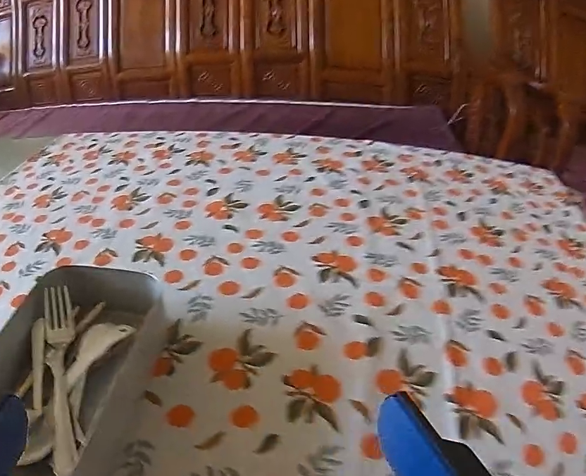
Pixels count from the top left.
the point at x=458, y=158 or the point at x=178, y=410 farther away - The point at x=458, y=158.
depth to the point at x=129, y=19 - 132.4 cm.
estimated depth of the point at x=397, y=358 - 36.1 cm.
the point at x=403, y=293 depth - 43.0 cm.
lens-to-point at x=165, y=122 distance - 118.1 cm.
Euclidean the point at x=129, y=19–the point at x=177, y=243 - 122.5 cm.
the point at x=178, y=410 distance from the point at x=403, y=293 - 24.8 cm.
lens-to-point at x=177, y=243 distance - 48.9 cm.
